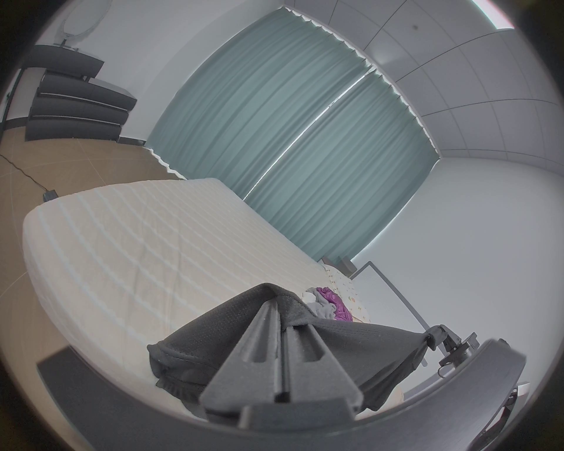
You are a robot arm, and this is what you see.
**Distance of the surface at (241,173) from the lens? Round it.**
~169 centimeters

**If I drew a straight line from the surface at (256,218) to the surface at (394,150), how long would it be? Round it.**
~197 centimeters

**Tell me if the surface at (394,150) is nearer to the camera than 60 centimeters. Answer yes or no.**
No

